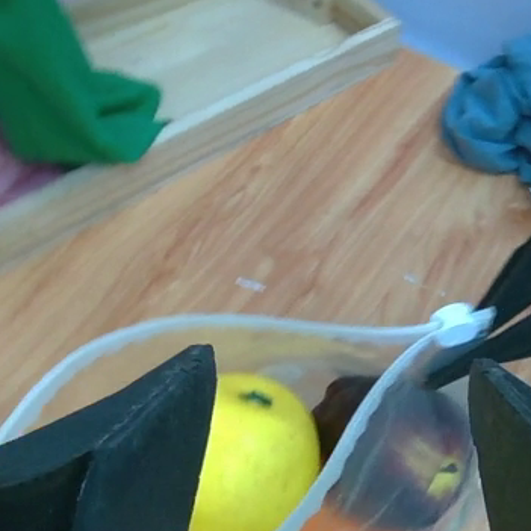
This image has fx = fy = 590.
How close are the fingertips to the round yellow fruit at (x=260, y=466), distance-wise? Answer: 13 centimetres
